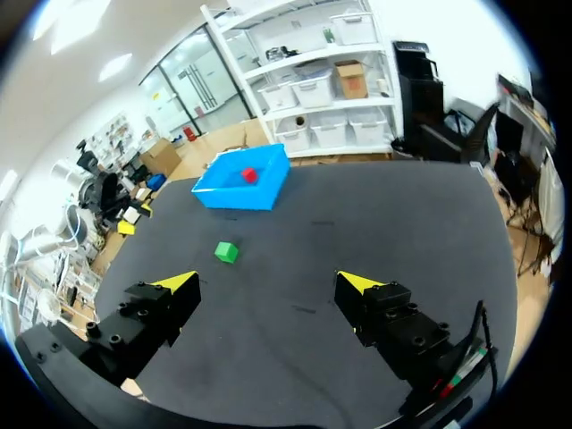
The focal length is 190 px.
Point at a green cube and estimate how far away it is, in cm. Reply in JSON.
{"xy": [227, 252], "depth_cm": 34.3}
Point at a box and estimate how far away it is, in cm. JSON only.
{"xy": [239, 194], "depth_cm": 40.7}
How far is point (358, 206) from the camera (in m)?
0.335
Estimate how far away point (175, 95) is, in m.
3.231
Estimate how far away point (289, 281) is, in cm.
29.0
